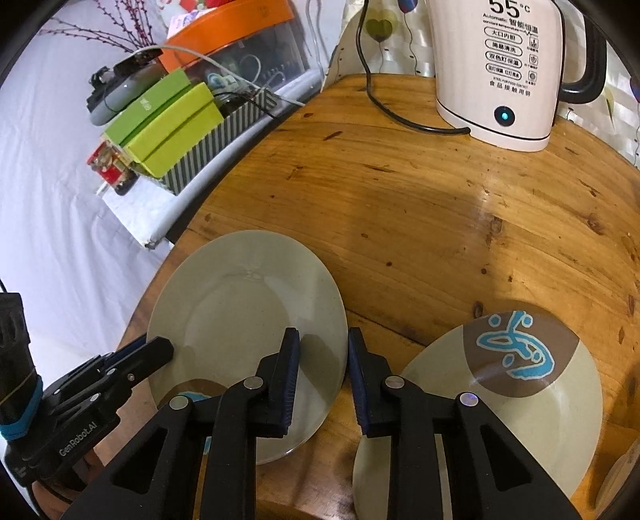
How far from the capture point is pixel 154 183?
34.9 cm

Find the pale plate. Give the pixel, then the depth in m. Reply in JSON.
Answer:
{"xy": [248, 312], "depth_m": 0.149}

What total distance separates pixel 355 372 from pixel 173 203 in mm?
320

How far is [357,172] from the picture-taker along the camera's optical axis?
7.74 inches

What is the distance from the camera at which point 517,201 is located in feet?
0.457

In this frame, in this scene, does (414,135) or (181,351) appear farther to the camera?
(414,135)

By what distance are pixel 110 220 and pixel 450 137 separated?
3.482 feet

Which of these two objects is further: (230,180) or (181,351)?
(230,180)

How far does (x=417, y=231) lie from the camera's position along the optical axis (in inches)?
6.08

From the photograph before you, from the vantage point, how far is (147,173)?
0.988 feet

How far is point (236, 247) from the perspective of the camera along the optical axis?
16.4 centimetres

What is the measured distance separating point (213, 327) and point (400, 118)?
0.249m

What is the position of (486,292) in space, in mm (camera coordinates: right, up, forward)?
(99, -12, 122)

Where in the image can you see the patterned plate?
[540,400]

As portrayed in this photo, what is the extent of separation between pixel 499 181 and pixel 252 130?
344mm

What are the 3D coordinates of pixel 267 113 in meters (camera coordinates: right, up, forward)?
(-0.079, 0.242, 0.315)

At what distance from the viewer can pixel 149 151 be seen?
0.255 metres

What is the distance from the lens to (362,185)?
188 mm

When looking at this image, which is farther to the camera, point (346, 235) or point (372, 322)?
point (346, 235)
